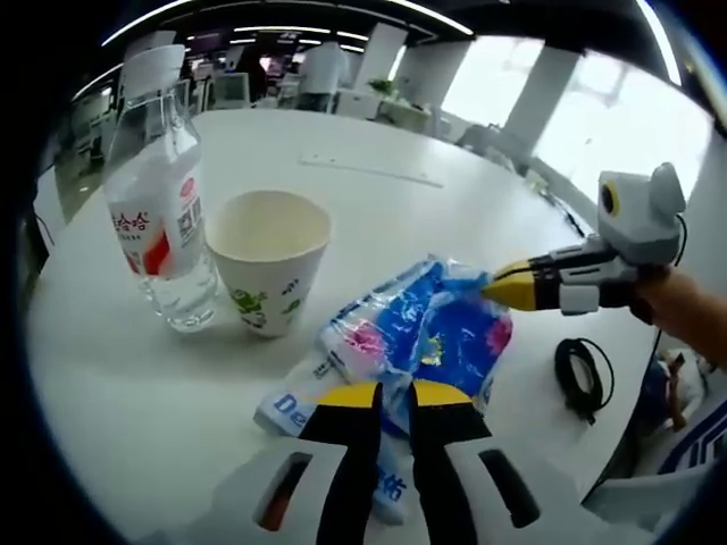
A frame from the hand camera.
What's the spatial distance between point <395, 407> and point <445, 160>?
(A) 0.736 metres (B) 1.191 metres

(A)

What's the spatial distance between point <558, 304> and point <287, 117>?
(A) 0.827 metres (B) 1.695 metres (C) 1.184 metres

(A)

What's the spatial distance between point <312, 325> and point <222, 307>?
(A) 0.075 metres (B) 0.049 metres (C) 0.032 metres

(A)

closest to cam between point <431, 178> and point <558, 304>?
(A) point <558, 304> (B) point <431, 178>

(A)

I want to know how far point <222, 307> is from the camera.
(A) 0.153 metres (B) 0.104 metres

(A)

